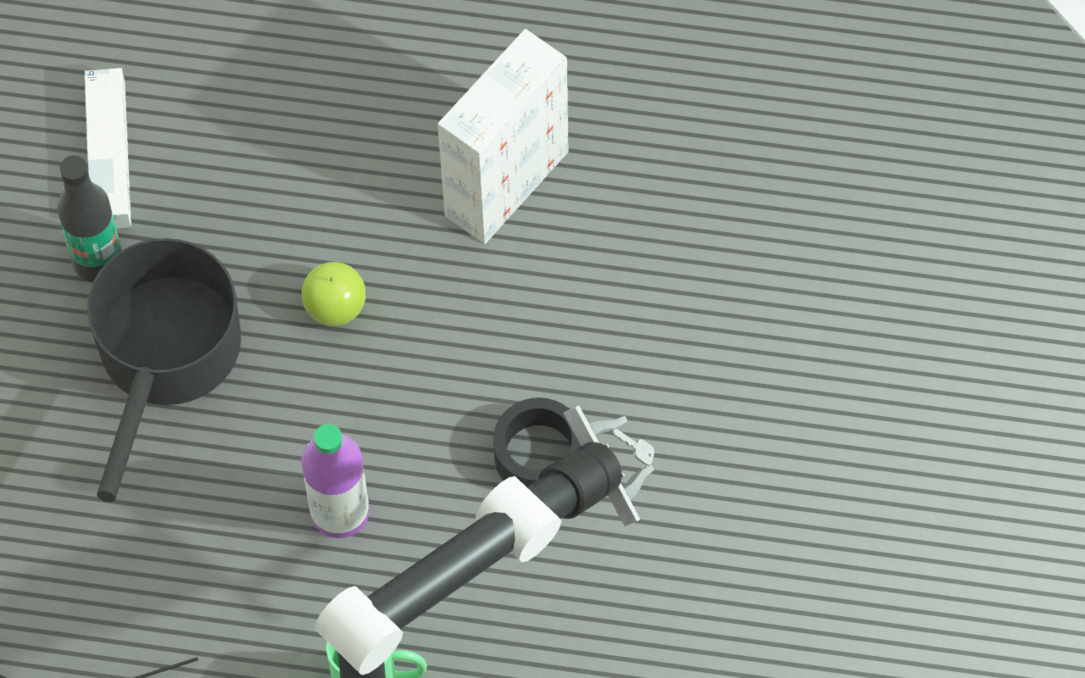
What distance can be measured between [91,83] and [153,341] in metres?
0.336

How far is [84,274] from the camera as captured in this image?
4.469 m

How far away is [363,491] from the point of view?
4.274m

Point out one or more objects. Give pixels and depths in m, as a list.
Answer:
- pot (161, 332): 4.449 m

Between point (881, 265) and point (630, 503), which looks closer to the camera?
point (630, 503)

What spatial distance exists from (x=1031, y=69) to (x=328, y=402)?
93.7 cm

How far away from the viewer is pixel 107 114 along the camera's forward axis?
4536mm

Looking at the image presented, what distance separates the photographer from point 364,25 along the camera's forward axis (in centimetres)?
462.5

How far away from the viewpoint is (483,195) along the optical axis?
14.395 ft

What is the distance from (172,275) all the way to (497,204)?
390 mm

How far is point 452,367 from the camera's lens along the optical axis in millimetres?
4429

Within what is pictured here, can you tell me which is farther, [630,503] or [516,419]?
[516,419]

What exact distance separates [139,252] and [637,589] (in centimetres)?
69.3

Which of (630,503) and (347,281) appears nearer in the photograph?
(630,503)

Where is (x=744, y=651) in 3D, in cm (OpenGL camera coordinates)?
(22.6, -34.8, -427.6)

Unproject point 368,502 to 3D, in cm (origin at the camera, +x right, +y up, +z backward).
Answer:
(-19.7, -18.5, -434.1)

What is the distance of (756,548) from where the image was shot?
4328 millimetres

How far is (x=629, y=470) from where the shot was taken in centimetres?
437.1
